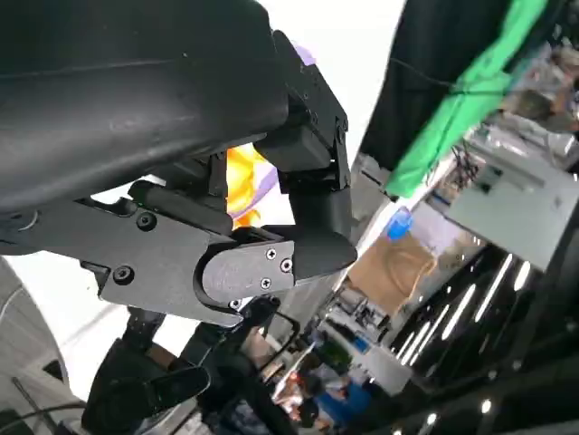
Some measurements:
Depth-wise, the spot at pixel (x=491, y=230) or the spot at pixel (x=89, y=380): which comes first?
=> the spot at pixel (x=89, y=380)
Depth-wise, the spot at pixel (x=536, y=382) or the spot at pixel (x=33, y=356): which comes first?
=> the spot at pixel (x=33, y=356)
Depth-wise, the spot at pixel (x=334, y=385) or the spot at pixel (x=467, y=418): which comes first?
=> the spot at pixel (x=467, y=418)
